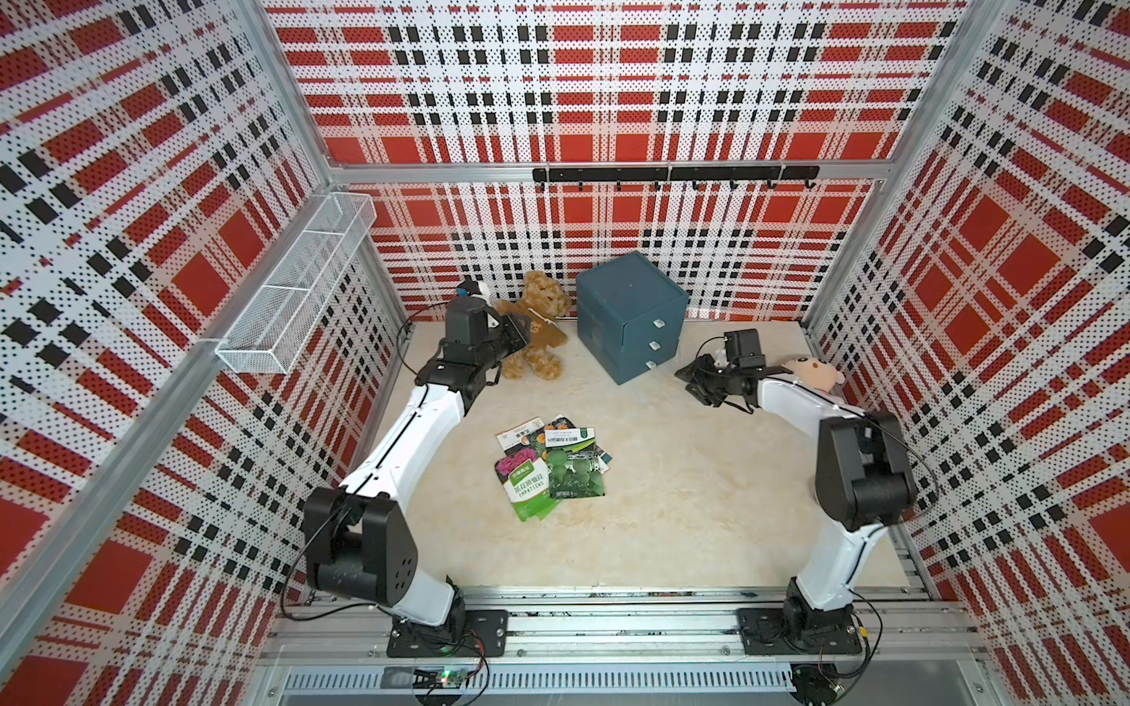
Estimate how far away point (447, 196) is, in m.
0.98
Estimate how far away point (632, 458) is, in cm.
97.4
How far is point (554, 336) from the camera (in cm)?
117.7
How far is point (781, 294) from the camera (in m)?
1.22
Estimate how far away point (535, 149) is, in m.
0.90
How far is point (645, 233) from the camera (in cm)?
107.3
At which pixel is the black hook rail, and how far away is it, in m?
(809, 175), 0.909 m
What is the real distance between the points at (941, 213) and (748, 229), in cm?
37.3
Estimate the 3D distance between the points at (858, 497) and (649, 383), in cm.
64.2
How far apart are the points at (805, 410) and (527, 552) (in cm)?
57.7
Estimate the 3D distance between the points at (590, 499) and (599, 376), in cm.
33.4
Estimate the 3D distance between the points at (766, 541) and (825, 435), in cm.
41.9
